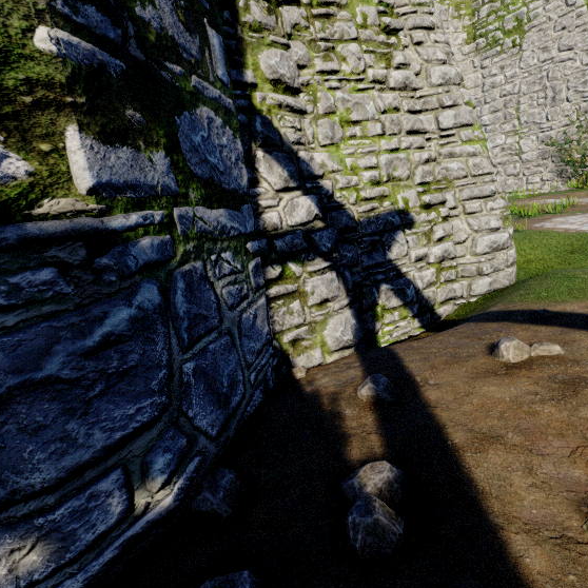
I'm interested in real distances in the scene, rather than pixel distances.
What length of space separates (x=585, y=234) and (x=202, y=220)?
9.48 m

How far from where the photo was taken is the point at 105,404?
1696 mm

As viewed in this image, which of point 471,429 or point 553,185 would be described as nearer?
point 471,429

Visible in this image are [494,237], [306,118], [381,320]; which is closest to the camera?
[306,118]

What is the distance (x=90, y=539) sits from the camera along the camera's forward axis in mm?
1670

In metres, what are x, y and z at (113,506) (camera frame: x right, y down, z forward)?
(-0.94, 1.10, 1.76)

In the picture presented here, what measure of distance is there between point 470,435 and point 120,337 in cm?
227

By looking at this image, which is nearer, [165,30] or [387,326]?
[165,30]

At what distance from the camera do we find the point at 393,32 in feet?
18.7

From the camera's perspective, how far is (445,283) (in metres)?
6.20

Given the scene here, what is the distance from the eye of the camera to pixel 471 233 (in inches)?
241

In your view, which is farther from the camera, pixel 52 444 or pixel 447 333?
pixel 447 333

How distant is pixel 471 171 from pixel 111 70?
5998mm

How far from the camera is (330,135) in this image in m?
5.02

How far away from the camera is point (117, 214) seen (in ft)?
5.69

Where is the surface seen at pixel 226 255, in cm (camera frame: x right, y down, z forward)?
(-62, -35, 300)

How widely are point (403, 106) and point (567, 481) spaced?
5742mm

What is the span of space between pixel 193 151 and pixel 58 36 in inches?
45.2

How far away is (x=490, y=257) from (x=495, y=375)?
3.98 meters

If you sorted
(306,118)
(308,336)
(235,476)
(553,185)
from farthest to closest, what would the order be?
(553,185) → (306,118) → (308,336) → (235,476)

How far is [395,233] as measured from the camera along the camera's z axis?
5489 mm

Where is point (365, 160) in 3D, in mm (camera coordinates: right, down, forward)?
(1118, -2119, 5298)

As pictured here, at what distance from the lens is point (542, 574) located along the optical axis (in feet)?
4.87
